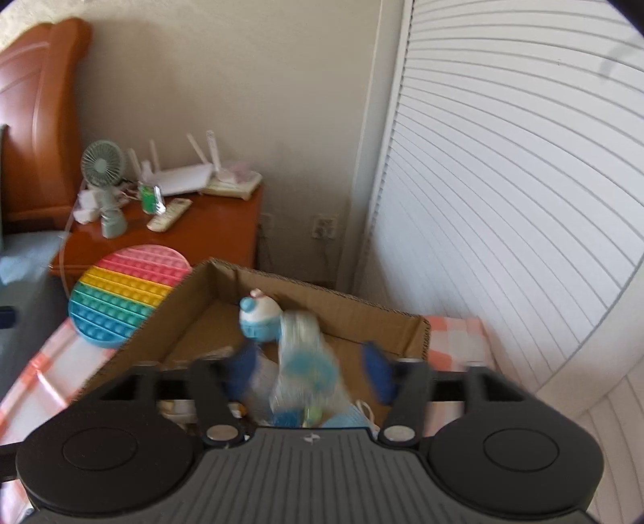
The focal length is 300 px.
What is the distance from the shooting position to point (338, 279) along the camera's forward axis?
1100 mm

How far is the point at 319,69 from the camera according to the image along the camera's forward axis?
652mm

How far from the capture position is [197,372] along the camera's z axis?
0.08 metres

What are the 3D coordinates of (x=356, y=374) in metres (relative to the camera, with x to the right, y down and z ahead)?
(0.048, 0.102, 0.296)

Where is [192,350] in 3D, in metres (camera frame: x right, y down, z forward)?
(-0.127, 0.081, 0.300)

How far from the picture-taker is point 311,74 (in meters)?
0.66

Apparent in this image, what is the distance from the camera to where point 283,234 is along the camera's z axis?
982mm

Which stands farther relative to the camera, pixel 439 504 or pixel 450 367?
pixel 450 367

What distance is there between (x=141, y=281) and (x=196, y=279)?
0.13 metres

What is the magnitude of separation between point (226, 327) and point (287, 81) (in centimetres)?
66.3

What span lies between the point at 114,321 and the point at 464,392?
378mm

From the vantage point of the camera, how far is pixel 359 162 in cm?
82.2

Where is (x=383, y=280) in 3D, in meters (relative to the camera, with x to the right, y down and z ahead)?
(0.202, 0.013, 0.808)

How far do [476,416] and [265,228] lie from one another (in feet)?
3.08

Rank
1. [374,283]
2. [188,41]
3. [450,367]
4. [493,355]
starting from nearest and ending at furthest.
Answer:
[450,367], [493,355], [188,41], [374,283]

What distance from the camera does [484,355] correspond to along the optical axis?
1.080 feet

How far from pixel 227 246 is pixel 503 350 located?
19.71 inches

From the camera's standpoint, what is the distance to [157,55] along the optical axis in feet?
1.84

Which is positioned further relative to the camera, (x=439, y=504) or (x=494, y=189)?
(x=494, y=189)

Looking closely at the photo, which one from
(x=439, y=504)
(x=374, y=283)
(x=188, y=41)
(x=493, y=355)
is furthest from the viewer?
(x=374, y=283)

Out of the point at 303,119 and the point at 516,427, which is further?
the point at 303,119

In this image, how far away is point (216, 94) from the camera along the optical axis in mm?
668

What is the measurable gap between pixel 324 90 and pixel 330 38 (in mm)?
155
